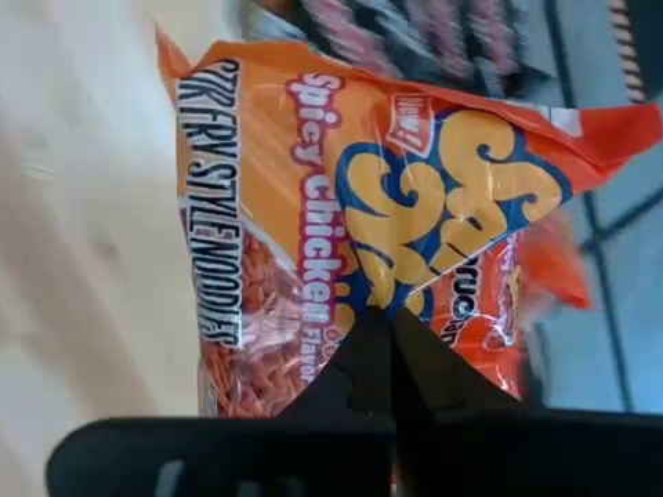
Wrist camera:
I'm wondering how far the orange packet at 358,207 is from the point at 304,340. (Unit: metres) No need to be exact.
0.03 m
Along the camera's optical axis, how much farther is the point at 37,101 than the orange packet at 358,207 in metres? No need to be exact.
0.16 m
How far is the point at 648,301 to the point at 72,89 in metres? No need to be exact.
2.31 m
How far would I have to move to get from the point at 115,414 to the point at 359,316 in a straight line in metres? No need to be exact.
0.28 m
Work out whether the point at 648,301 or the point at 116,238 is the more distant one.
the point at 648,301
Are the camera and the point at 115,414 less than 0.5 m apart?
yes
